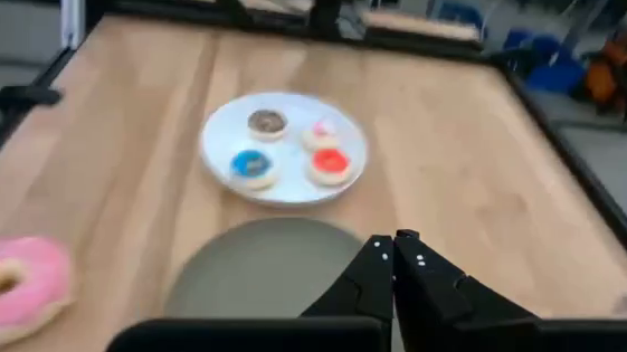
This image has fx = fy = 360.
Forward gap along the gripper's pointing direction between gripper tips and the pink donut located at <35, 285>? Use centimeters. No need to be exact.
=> 12
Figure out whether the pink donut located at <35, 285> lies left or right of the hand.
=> left
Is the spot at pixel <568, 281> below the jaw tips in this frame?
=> yes
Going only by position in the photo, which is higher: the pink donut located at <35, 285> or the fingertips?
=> the fingertips
